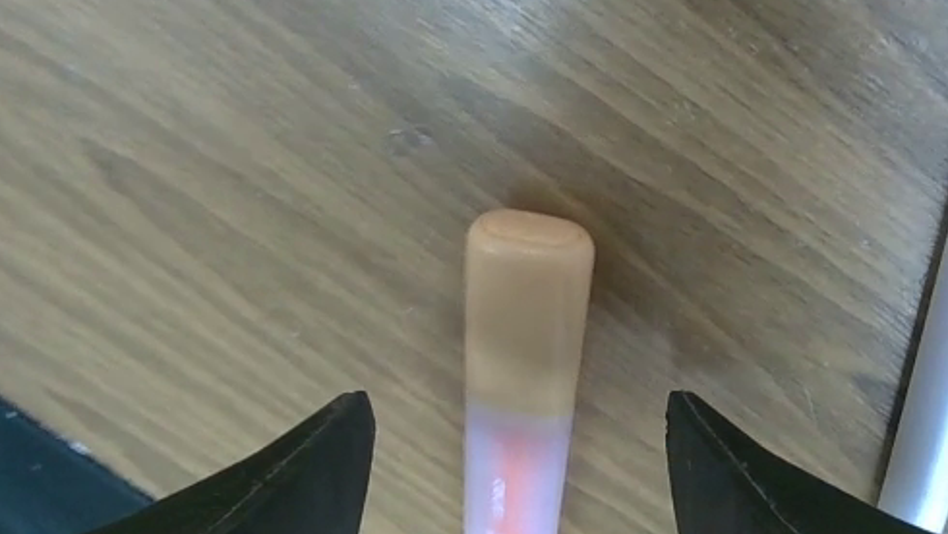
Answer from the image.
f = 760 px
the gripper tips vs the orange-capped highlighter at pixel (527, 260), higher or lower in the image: lower
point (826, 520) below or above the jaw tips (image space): below
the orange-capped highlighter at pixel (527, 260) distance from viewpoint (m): 0.14
